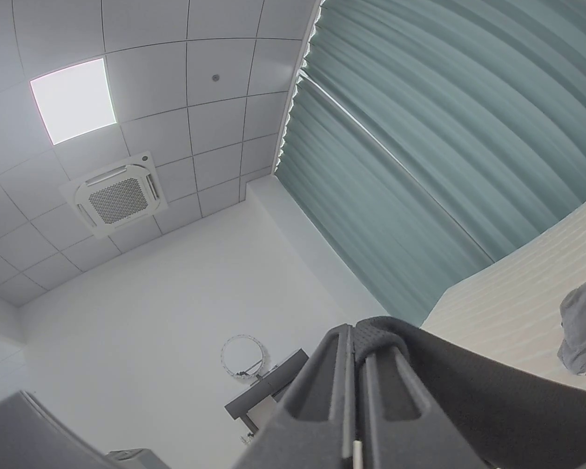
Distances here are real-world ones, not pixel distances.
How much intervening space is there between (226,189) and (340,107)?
76.21 inches

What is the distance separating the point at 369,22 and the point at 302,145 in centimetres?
158.3

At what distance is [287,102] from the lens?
256.7 cm

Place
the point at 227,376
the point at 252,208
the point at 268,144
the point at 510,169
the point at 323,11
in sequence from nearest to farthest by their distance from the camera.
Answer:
1. the point at 510,169
2. the point at 323,11
3. the point at 227,376
4. the point at 268,144
5. the point at 252,208

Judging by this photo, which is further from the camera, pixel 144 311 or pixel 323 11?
pixel 144 311

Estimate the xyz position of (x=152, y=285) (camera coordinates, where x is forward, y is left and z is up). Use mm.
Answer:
(2953, 1787, -668)

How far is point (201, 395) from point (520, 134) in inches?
146.50

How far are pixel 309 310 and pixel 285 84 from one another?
2672 mm

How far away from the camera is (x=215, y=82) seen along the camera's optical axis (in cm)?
190.3

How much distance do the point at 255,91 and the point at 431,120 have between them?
5.700 ft

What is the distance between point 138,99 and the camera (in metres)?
1.640

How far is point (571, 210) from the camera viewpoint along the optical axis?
828mm

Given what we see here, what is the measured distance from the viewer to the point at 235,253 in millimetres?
3286

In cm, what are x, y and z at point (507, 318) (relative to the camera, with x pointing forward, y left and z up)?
(66.0, -77.3, -35.1)

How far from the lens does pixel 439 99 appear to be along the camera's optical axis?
1.263m

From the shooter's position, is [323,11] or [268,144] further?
[268,144]

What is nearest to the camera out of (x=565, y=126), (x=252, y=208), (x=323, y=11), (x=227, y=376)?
(x=565, y=126)

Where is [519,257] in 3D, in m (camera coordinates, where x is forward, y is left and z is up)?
(0.920, -1.170, -0.163)

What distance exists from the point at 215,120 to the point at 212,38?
827 mm

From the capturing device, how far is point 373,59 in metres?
1.516

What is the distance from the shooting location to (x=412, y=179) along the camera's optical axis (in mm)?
1759

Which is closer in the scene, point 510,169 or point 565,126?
point 565,126

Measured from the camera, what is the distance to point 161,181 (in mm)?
2512
